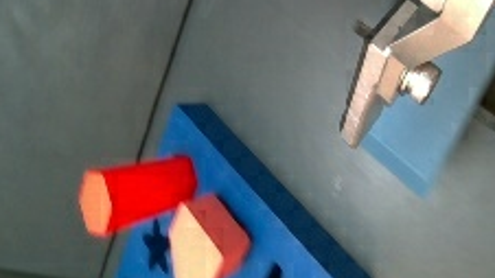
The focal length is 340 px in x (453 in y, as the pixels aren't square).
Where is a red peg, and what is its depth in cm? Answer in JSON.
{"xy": [112, 200], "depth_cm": 27.0}
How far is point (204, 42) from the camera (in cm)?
40.5
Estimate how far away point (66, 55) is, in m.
0.398
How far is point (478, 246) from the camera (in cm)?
26.5
